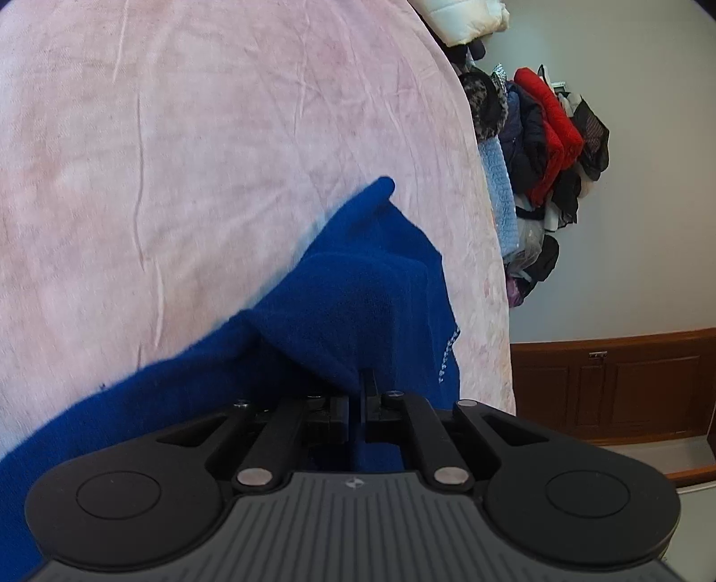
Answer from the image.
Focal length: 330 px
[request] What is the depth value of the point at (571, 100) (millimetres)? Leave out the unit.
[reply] 1309
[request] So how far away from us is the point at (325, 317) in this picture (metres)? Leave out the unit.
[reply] 0.128
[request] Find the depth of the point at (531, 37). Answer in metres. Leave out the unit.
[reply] 1.571
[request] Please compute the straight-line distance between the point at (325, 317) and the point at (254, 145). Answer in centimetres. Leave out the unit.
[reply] 8.6
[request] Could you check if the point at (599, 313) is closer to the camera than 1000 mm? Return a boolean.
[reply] False
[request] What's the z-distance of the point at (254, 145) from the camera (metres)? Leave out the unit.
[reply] 0.140
